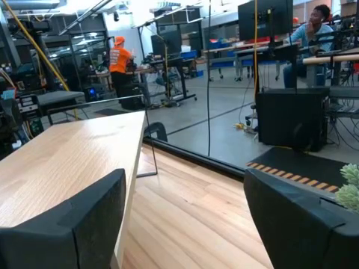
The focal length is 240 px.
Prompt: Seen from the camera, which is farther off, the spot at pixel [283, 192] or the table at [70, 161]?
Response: table at [70, 161]

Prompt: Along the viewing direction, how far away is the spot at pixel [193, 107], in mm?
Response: 3955

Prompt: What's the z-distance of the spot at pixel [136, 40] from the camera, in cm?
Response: 387.7

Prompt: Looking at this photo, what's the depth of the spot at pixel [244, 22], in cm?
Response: 266.1

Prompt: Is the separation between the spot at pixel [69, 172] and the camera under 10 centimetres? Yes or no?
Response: no

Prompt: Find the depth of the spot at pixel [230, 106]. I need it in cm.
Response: 363.4

